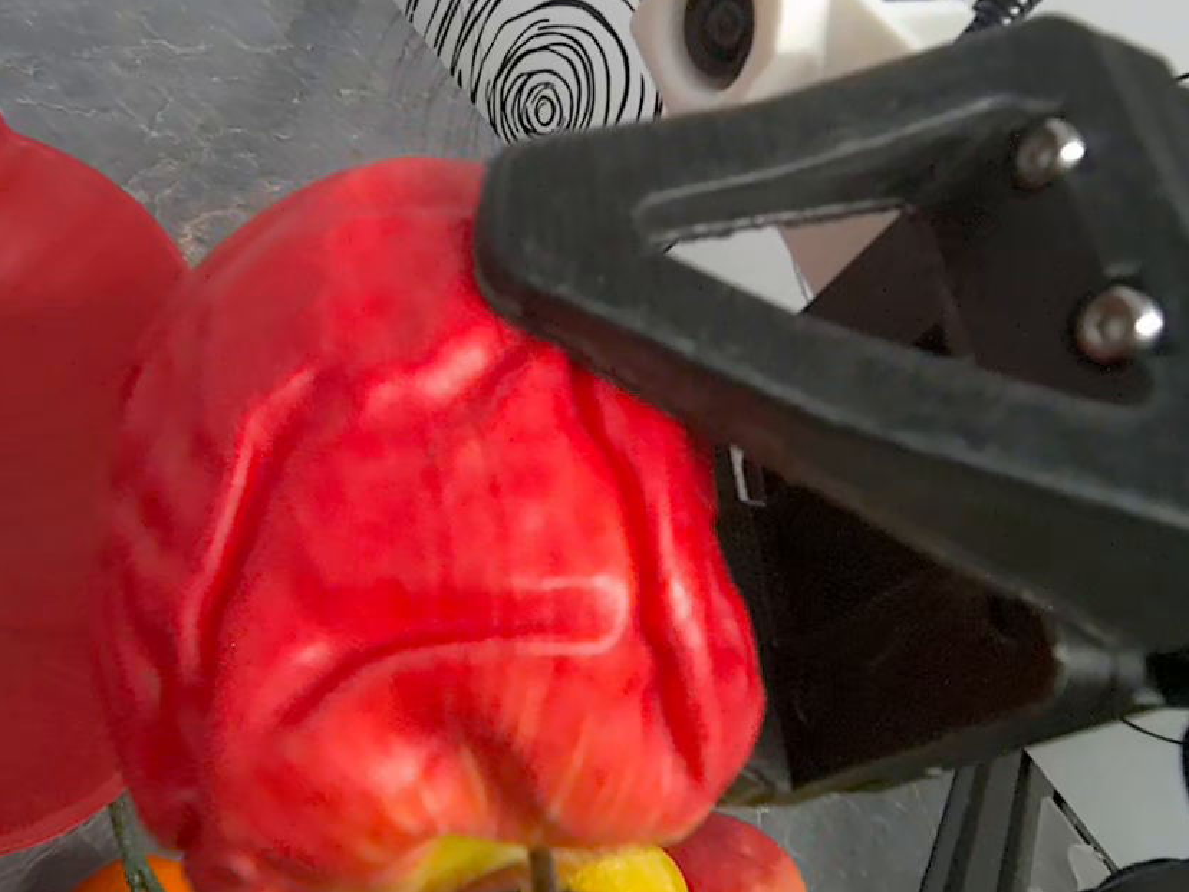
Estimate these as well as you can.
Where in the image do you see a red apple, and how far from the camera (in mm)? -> [424, 560], 80 mm
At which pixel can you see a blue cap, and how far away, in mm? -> I can't find the blue cap in this picture.
